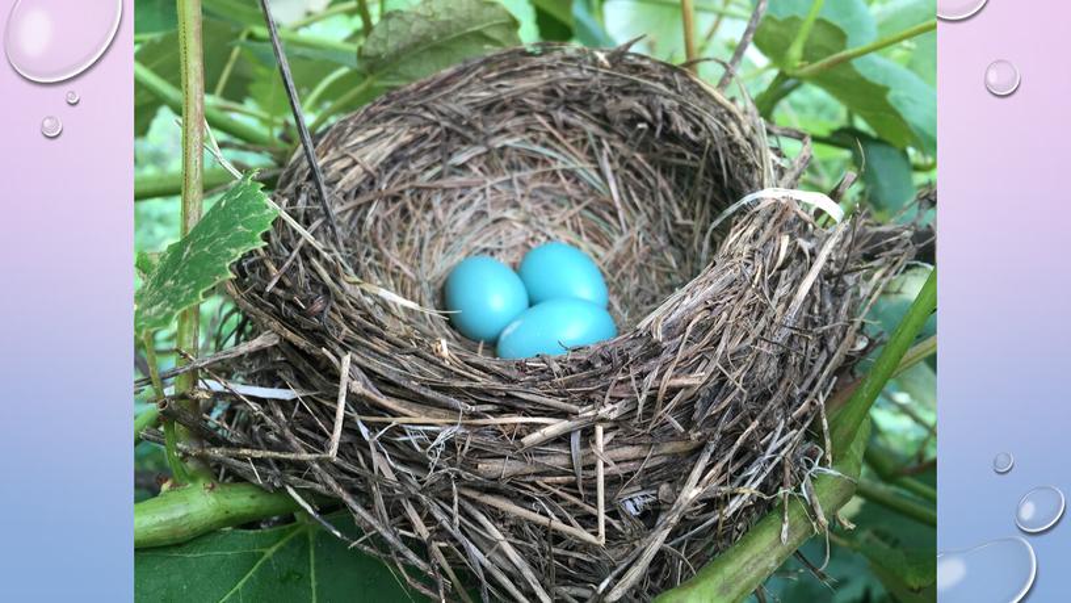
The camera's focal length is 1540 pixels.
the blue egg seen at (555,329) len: 2.7 centimetres.
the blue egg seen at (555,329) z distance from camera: 35.7 centimetres.
